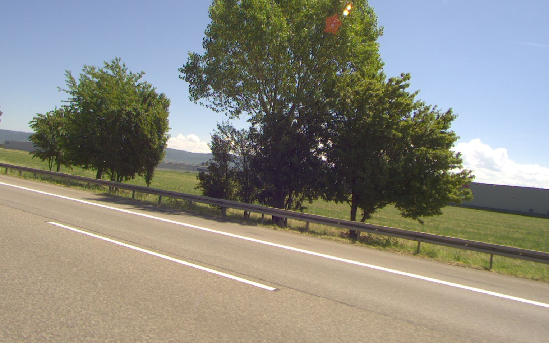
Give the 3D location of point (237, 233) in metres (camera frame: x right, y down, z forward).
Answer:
(-1.17, 1.86, 10.96)

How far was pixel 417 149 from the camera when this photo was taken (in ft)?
56.4

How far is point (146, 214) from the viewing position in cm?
1239

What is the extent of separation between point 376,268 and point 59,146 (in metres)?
28.6

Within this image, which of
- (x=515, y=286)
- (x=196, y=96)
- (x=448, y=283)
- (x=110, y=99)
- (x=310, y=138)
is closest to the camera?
(x=448, y=283)

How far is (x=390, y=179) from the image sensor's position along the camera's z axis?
1731 centimetres

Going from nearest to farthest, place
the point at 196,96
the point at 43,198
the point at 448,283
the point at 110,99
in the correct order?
the point at 448,283 < the point at 43,198 < the point at 196,96 < the point at 110,99

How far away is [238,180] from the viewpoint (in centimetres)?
2026

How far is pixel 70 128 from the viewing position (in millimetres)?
29164

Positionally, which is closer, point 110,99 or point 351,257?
point 351,257

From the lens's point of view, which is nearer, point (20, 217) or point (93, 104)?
point (20, 217)

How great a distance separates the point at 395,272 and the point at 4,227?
8704 millimetres

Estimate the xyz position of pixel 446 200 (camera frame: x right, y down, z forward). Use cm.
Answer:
(753, 127, 1611)

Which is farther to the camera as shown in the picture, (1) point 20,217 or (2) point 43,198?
(2) point 43,198

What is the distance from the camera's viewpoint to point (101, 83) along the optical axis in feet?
89.0

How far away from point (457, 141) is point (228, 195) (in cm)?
1286

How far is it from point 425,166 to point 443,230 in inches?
960

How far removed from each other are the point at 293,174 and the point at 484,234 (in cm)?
2899

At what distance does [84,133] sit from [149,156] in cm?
573

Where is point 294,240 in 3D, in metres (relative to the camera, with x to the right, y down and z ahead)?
(0.60, 2.08, 11.01)

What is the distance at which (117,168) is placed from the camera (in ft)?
83.2

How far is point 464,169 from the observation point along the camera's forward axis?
55.2ft

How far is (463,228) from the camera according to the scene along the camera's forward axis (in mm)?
42505
